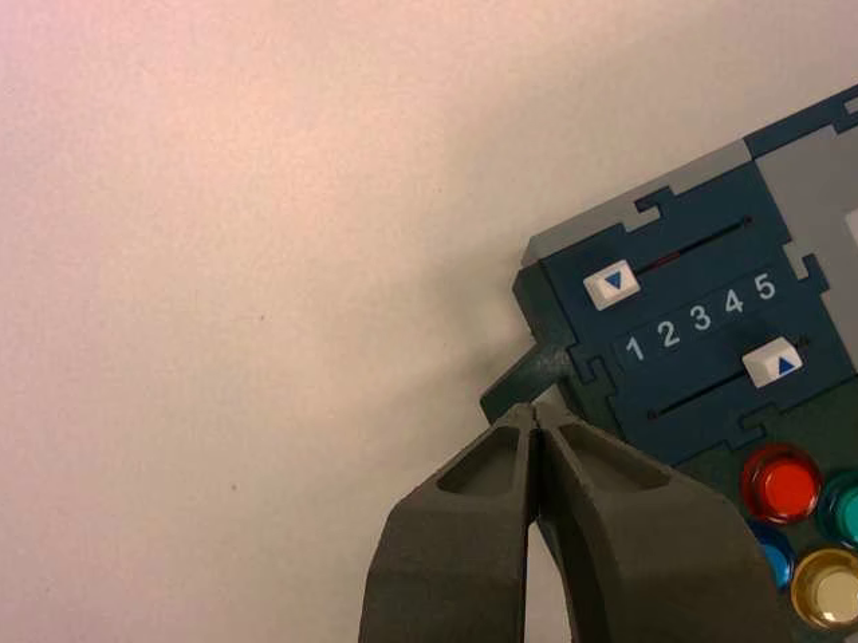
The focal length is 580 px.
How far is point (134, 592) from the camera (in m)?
0.318
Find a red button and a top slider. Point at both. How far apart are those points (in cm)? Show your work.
Red button: pixel (782, 482), depth ~ 22.7 cm
Top slider: pixel (611, 286), depth ~ 22.3 cm
Difference in the image plane ~ 10.3 cm
Depth difference = 22.7 - 22.3 = 0.4 cm
Total distance = sqrt(difference in the image plane**2 + depth difference**2) = sqrt(10.3**2 + 0.4**2) = 10.3 cm
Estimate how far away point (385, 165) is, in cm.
32.6
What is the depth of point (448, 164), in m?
0.326
